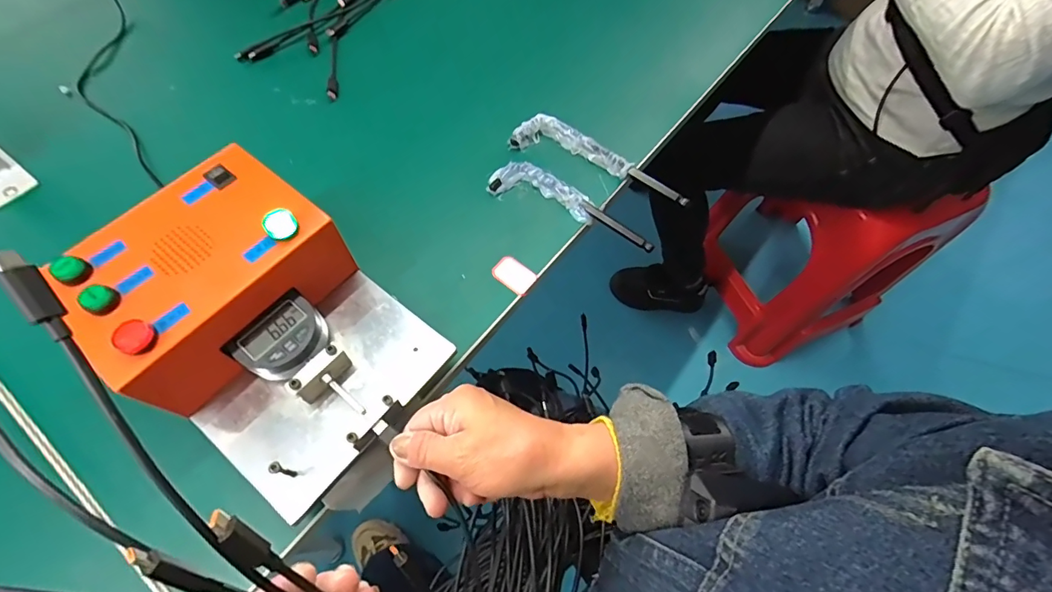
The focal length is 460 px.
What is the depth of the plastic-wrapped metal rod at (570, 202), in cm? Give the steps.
Edge pixels: (487, 184), (653, 245)
Actual size parallel to the image plane ≈ 16.2 cm
Size in the image = √((653 - 487)² + (245 - 184)²) = 177 px
Depth = focal length × actual size / size in the image = 460 × 16.2 / 177 = 42.1 cm
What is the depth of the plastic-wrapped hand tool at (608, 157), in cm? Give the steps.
Edge pixels: (509, 139), (688, 199)
Actual size parallel to the image plane ≈ 18.3 cm
Size in the image = √((688 - 509)² + (199 - 139)²) = 189 px
Depth = focal length × actual size / size in the image = 460 × 18.3 / 189 = 44.5 cm
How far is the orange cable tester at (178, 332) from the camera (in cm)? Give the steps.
Edge pixels: (79, 241), (386, 481)
Actual size parallel to the image plane ≈ 25.7 cm
Size in the image = √((386 - 79)² + (481 - 241)²) = 390 px
Depth = focal length × actual size / size in the image = 460 × 25.7 / 390 = 30.3 cm
